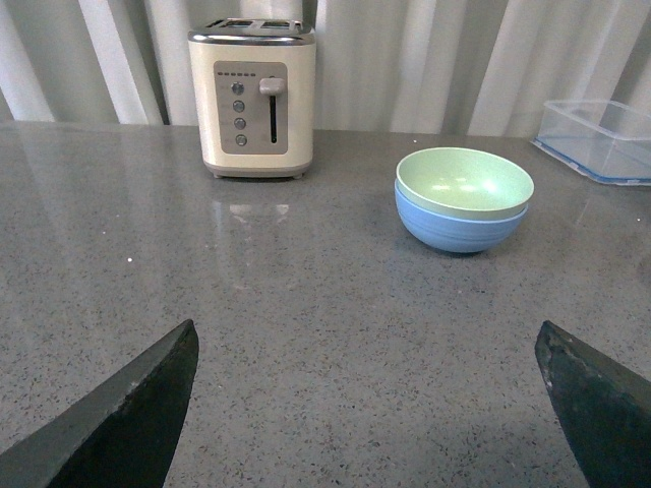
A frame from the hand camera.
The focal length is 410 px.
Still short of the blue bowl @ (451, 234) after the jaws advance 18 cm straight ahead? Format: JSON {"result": true}
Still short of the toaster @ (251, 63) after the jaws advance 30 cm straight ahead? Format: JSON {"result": true}
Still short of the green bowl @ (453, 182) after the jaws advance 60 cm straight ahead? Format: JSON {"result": false}
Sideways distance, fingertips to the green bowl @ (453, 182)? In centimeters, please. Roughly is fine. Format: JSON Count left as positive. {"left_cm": -14}
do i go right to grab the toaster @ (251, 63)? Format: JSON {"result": false}
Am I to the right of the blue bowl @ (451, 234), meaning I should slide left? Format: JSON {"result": false}
